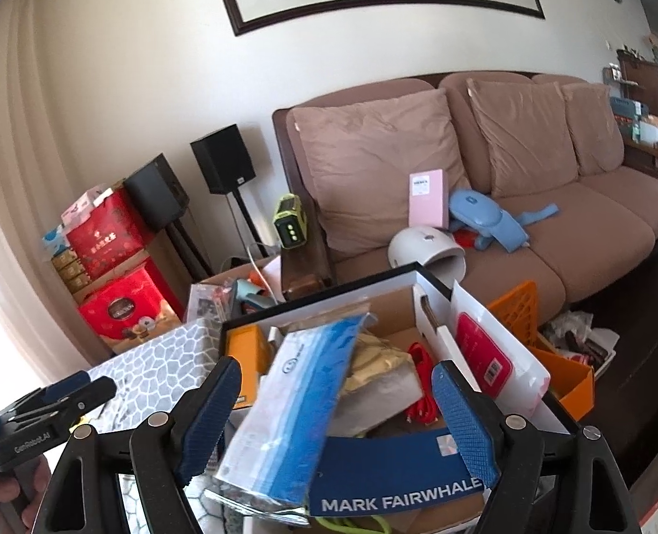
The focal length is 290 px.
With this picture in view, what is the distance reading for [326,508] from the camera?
14.9 centimetres

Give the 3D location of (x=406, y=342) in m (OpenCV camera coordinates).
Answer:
(0.092, 0.088, 0.328)

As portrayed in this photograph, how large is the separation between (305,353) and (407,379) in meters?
0.096

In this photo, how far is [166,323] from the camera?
2.766 feet

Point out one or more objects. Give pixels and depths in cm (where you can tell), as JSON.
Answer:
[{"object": "orange crate", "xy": [570, 376], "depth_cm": 40.4}, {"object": "box", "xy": [325, 294], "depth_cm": 38.8}, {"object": "dark blue band", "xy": [391, 460]}, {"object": "tilted packet", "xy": [296, 407], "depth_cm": 20.9}]

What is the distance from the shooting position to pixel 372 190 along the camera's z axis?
87.3 cm

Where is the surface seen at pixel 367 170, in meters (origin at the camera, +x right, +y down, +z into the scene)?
(0.116, -0.302, 0.871)

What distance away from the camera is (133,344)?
829 millimetres

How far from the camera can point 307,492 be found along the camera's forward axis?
140 millimetres

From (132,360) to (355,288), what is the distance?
0.465m

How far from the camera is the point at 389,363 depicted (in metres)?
0.220

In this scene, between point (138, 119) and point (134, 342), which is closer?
point (134, 342)

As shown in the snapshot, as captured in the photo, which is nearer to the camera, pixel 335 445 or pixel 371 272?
pixel 335 445

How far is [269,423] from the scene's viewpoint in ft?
0.684

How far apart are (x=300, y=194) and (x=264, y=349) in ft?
2.857

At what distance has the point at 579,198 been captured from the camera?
804mm

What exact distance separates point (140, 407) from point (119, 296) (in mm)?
541

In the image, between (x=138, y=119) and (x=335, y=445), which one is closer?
(x=335, y=445)
